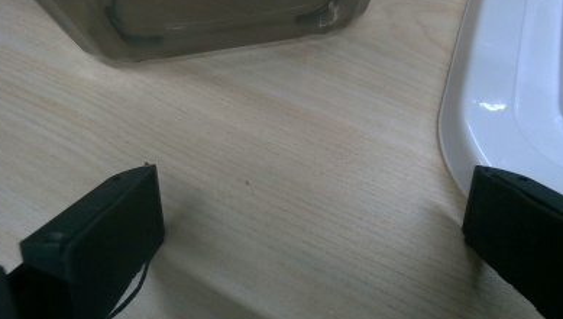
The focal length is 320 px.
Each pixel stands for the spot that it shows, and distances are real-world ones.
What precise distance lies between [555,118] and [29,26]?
8.57 inches

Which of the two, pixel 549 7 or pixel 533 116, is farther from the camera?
pixel 549 7

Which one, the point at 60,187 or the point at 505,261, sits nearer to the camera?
the point at 505,261

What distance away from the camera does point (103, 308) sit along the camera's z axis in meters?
0.061

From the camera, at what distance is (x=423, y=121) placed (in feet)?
0.379

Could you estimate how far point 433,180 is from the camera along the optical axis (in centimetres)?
10.5

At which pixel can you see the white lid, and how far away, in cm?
[528, 90], 11.6 cm

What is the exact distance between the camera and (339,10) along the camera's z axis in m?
0.132

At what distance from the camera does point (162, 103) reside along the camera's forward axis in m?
0.120

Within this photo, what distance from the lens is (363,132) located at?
0.373ft

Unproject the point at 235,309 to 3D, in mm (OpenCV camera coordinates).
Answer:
(-13, 42, 90)

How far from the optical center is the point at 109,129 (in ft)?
0.378

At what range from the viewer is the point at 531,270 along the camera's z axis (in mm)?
66

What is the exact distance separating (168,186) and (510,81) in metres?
0.128

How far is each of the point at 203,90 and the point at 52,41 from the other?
0.240ft

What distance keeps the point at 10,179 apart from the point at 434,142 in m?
0.148

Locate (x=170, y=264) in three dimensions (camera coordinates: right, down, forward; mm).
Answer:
(-33, 32, 95)

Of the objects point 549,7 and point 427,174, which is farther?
point 549,7
